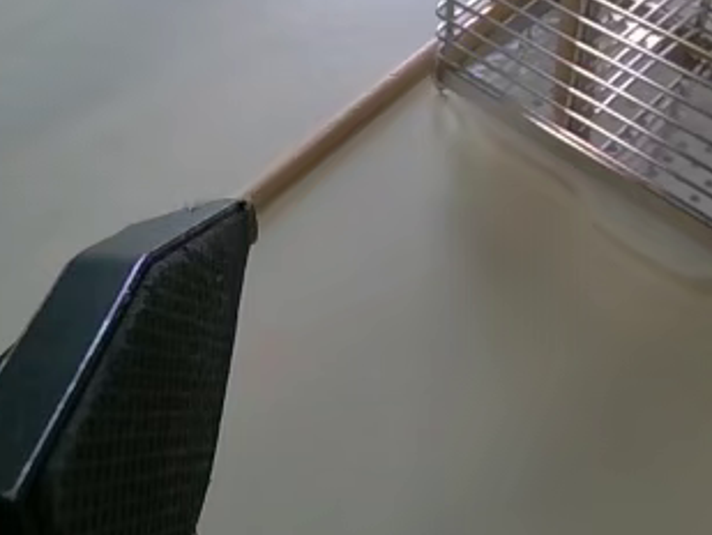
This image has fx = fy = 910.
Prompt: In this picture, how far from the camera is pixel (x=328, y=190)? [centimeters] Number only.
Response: 33.7

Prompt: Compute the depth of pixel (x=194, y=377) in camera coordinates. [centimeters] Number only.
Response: 8.6

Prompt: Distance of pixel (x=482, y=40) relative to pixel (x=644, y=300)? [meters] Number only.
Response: 0.126

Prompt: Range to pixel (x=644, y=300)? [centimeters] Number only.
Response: 29.8

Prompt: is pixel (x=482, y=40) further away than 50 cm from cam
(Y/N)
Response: N

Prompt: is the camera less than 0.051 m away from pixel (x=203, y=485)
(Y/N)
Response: N

